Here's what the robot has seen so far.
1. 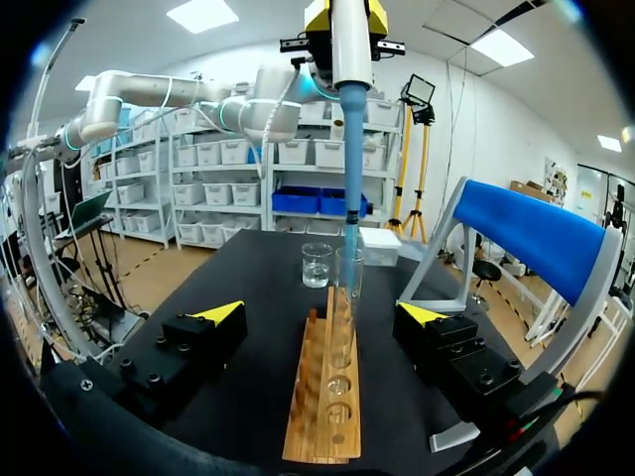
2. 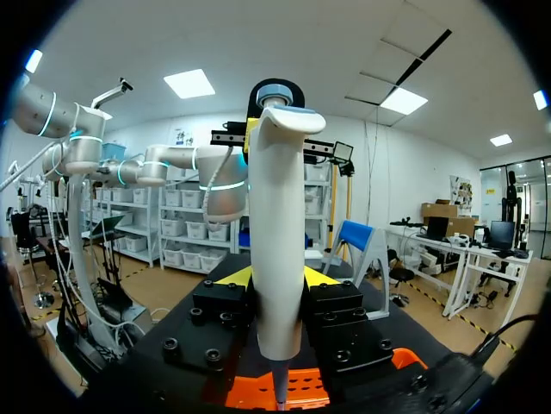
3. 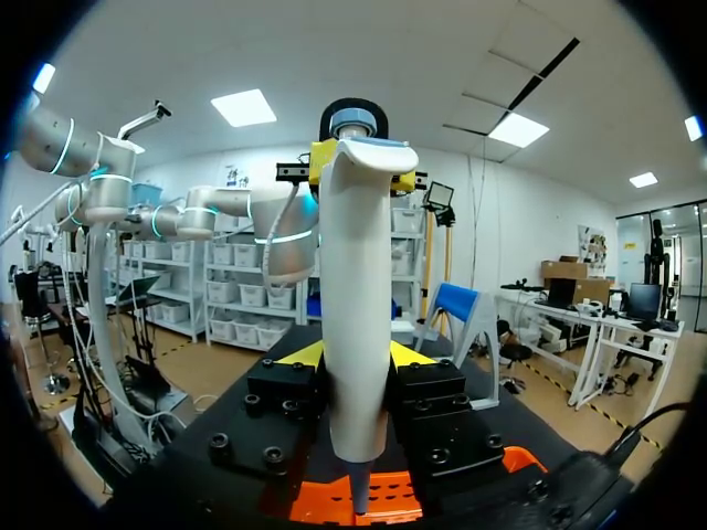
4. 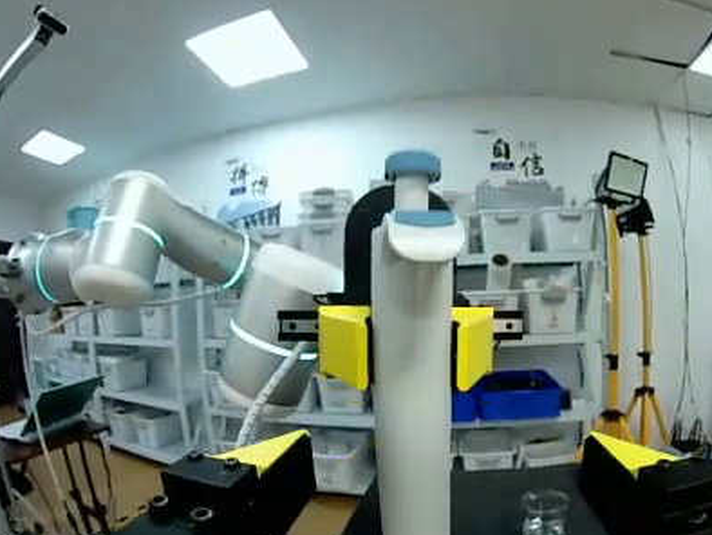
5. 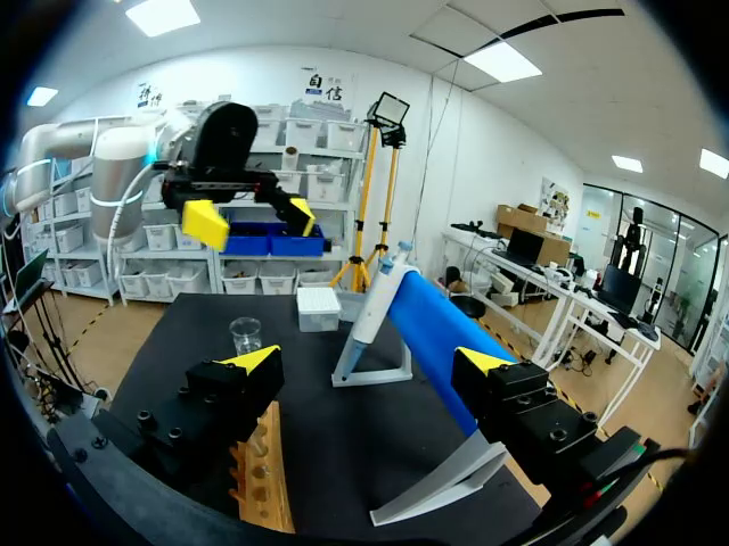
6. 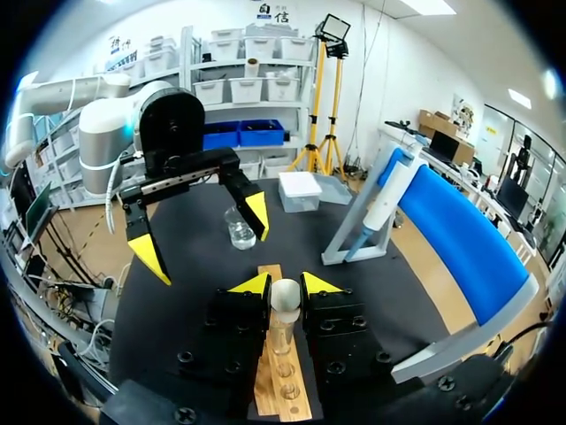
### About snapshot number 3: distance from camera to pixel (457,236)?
Around 2.75 metres

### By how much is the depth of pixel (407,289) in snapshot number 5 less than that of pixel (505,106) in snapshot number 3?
1.29 metres

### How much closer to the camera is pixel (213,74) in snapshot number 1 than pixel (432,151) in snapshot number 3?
0.92 metres

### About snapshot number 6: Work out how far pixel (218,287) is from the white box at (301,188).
Around 0.34 metres

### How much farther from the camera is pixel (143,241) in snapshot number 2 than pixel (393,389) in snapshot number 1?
2.28 metres

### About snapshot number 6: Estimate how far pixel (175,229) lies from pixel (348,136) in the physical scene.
Around 2.47 metres

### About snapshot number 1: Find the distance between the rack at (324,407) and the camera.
Around 0.13 metres

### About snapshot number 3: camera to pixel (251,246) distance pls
Around 2.23 metres

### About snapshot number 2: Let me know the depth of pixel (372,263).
Around 2.68 metres

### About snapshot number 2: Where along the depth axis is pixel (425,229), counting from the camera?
Around 1.84 metres

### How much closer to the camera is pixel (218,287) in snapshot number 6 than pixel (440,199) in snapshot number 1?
1.96 metres

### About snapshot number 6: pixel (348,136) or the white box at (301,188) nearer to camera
The white box at (301,188)

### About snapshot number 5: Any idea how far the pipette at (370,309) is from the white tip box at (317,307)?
Around 0.31 metres

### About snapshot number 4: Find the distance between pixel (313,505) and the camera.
Around 1.89 metres

